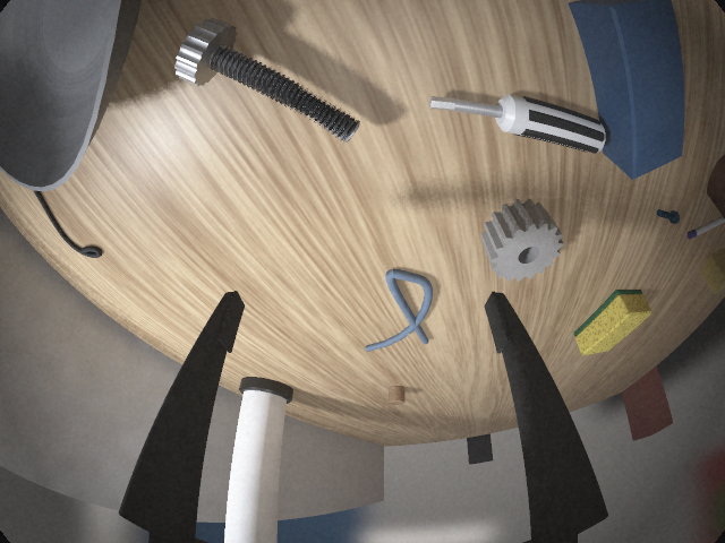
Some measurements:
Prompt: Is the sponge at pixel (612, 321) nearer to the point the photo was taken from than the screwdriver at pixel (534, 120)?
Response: No.

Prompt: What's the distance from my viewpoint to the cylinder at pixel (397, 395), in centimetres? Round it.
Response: 37 centimetres.

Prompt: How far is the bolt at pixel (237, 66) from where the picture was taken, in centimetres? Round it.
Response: 8 centimetres.

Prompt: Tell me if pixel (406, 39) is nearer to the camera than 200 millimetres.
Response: Yes.

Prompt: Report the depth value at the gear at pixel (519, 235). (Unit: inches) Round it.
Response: 5 inches.

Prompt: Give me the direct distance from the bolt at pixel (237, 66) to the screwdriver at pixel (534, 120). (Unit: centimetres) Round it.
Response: 12 centimetres.

